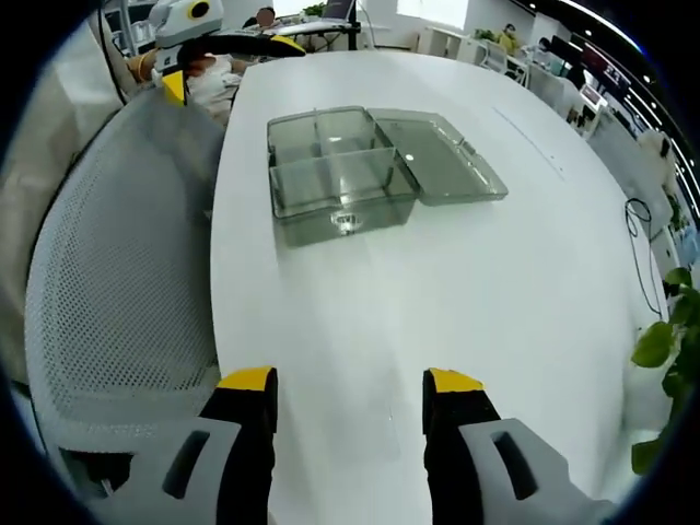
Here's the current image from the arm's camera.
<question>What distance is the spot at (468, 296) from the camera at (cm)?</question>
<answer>18.3 cm.</answer>
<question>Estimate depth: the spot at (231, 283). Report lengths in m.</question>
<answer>0.185 m.</answer>
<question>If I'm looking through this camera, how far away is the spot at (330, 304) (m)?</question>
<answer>0.180 m.</answer>
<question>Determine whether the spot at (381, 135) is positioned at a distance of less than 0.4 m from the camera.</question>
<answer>Yes.</answer>
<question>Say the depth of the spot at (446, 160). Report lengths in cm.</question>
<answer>22.2 cm.</answer>
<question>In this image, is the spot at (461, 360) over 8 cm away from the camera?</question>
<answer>Yes.</answer>
